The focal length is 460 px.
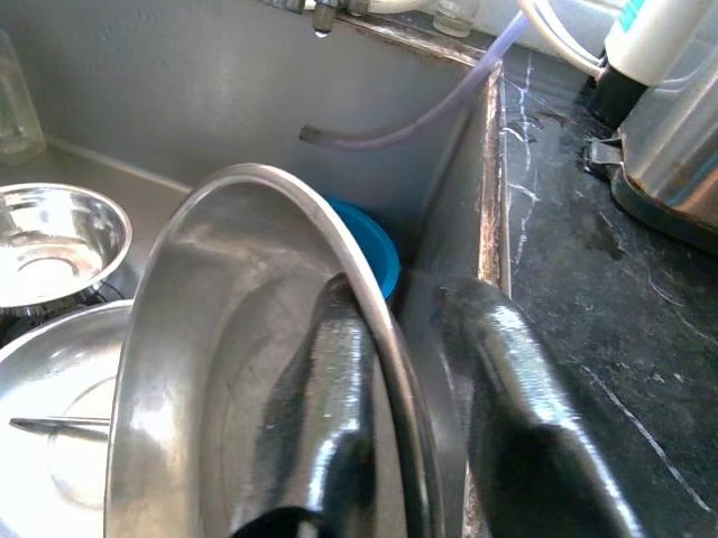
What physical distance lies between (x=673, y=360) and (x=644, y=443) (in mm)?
38

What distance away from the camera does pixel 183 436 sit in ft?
0.595

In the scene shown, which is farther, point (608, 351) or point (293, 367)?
point (608, 351)

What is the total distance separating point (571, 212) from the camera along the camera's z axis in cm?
19.3

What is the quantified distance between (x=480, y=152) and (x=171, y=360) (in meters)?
0.181

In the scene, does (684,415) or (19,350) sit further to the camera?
(19,350)

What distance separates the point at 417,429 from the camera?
0.072 m

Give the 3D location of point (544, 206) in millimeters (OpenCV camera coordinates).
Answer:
(79, -25, 191)

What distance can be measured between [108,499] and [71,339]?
0.575 ft

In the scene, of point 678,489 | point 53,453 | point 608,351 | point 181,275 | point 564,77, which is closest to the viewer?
point 678,489

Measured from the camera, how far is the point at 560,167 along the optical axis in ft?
0.730

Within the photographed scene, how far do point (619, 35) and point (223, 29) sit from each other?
0.994 ft

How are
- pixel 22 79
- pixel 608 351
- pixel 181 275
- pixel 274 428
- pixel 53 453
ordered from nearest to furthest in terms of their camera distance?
1. pixel 274 428
2. pixel 608 351
3. pixel 181 275
4. pixel 53 453
5. pixel 22 79

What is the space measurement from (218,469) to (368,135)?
0.308 metres

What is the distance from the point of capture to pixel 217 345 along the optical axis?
181 millimetres

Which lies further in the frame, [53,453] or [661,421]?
[53,453]

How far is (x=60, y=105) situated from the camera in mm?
477

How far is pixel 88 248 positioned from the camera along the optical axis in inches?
15.67

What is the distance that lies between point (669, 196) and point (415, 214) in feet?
0.843

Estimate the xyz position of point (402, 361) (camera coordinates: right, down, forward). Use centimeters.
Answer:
(0.7, 1.6, 7.5)

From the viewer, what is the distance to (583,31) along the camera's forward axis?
34.6cm

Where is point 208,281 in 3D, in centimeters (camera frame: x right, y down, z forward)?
(-5.9, 0.6, 17.5)

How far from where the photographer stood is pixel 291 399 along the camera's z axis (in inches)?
2.47
